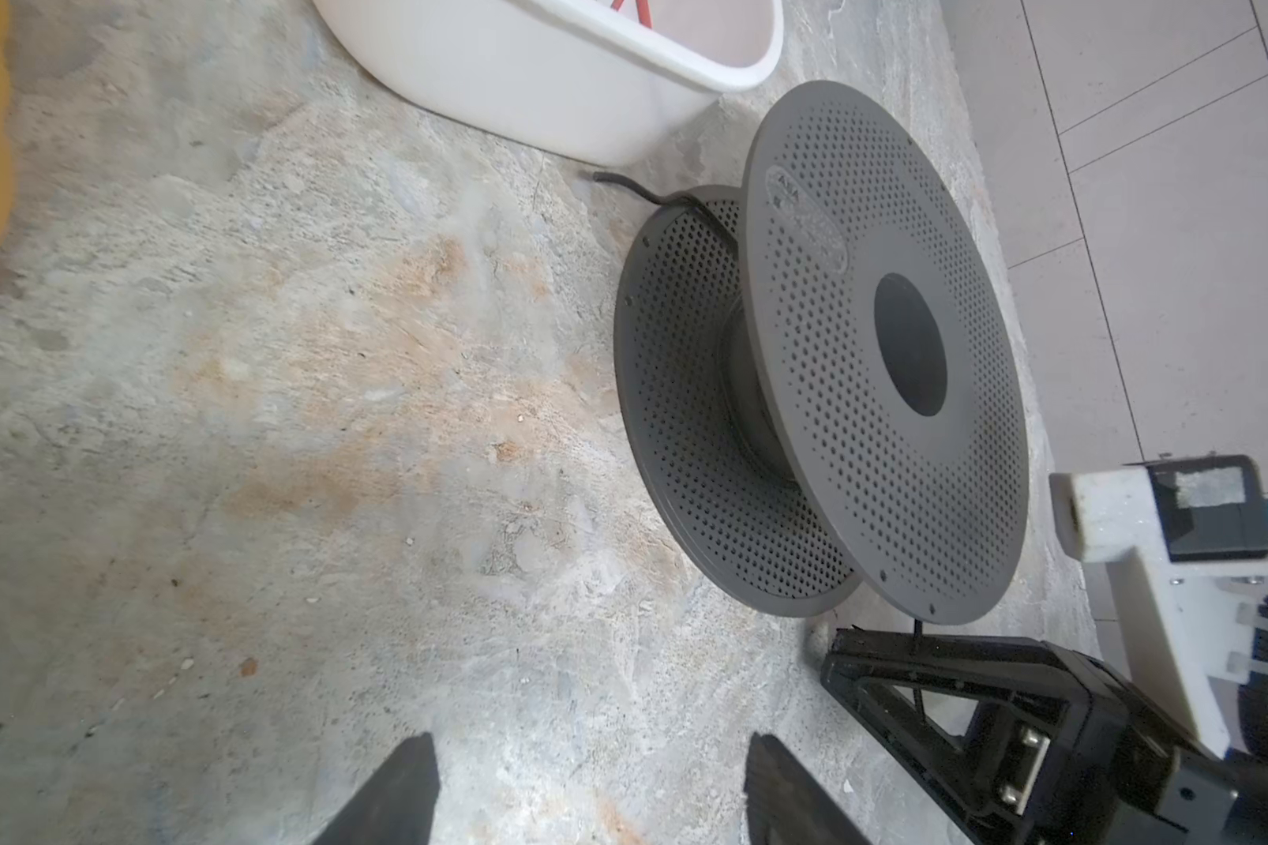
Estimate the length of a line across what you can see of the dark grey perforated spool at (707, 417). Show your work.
True size ≈ 16.6 cm
Edge pixels: (638, 237), (783, 614)
Size in pixels = sqrt((783 - 638)^2 + (614 - 237)^2) = 404 px
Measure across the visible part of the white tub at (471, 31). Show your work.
True size ≈ 13.6 cm
Edge pixels: (358, 60), (777, 60)
Size in pixels = 777 - 358 = 419 px
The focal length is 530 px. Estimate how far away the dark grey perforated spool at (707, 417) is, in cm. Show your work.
Depth = focal length * true size / size in pixels = 530 * 16.6 / 404 = 21.8 cm
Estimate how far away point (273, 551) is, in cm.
13.4
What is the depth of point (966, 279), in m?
0.246
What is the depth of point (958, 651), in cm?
21.5
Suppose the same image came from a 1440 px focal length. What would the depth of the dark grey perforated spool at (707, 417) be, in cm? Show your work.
Depth = focal length * true size / size in pixels = 1440 * 16.6 / 404 = 59.2 cm
